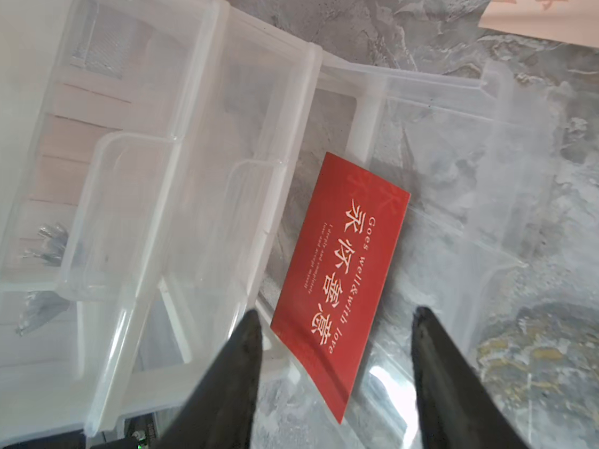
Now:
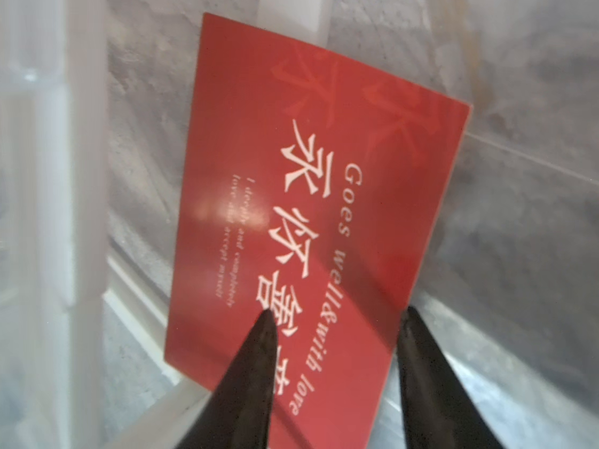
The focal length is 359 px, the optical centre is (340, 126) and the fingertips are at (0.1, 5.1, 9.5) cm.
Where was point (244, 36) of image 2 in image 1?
[339, 162]
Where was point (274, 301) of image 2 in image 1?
[330, 289]
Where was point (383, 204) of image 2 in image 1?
[380, 235]
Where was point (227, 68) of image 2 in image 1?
[326, 175]
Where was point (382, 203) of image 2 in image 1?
[380, 235]
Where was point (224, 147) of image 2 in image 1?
[323, 210]
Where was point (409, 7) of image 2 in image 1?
[396, 158]
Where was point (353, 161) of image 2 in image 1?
[372, 216]
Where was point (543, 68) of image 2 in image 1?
[434, 185]
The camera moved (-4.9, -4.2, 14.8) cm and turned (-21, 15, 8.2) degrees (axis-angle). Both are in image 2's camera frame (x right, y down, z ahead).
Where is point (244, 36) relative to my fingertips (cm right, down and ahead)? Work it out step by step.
In image 1: (339, 162)
Lens distortion: small, but non-square pixels can throw off triangulation
Depth by eye: about 11.5 cm
Right of the camera: about -3.0 cm
Down from the camera: about -2.7 cm
From the fingertips = (right, down, depth) - fingertips = (-3.0, -2.7, 11.5) - (0.1, 5.1, 9.5) = (-3.1, -7.8, 2.0) cm
Between the fingers? no
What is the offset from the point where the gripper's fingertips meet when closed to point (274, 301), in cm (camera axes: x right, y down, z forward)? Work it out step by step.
In image 1: (330, 289)
Lens distortion: small
Without the rotation = (330, 289) rotated by (21, -15, -8.2) degrees = (251, 156)
Parallax in y = 156 - 301 = -145 px
Pixels from centre = 156 - 126 = 30 px
Depth = (focal length * move down - pixels from centre * move ahead) / parallax = (359 * (-4.2) - 30 * 14.8) / (-145) = (-1507.8 - 444) / (-145) = -1951.8 / (-145) = 13.5 cm
Right of the camera: about -2.5 cm
Down from the camera: about 6.1 cm
From the fingertips = (right, down, depth) - fingertips = (-2.5, 6.1, 13.5) - (0.1, 5.1, 9.5) = (-2.6, 1.0, 4.0) cm
Between the fingers? no
